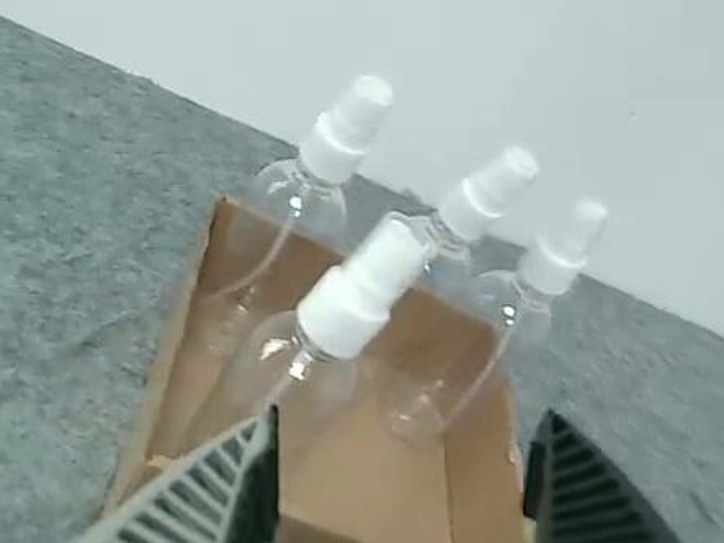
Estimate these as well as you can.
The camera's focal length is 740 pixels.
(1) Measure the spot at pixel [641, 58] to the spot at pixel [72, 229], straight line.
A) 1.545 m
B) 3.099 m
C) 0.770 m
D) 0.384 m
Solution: D
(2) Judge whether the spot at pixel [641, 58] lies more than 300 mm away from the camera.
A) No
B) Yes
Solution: B
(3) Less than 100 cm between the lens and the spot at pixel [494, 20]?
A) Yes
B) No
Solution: A
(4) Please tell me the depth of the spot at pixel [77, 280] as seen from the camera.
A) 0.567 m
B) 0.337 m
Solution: B
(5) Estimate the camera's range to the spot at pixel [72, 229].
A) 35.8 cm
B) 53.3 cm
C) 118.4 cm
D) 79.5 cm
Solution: A
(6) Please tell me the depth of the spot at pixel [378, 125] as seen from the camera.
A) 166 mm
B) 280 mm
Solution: B
